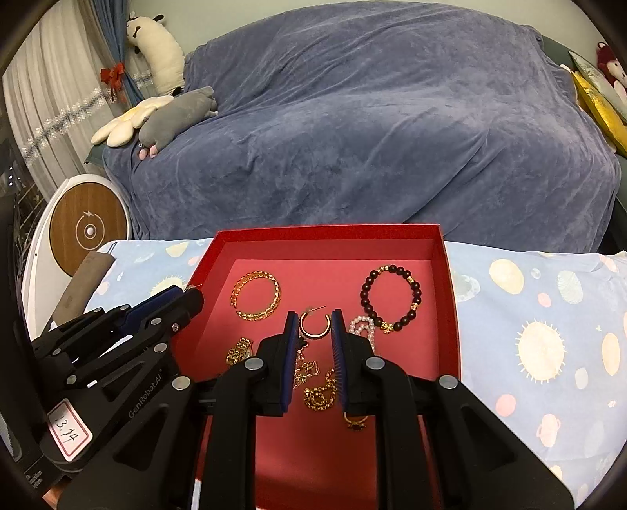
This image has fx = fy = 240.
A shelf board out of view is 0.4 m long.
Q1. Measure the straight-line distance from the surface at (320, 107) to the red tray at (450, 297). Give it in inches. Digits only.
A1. 28.5

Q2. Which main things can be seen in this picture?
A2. Red tray, jewelry, gripper, patterned cloth, covered sofa, plush toys, cushions, curtains

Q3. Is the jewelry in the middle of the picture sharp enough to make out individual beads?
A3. Yes, beads are visible

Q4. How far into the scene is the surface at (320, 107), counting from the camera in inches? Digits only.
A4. 26.3

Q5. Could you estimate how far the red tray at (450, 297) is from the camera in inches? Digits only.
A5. 6.0

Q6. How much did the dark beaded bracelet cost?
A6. Can't tell from the photo

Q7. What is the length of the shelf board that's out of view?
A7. The shelf board is 0.4 m long.

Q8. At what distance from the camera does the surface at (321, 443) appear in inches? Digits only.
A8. 5.7

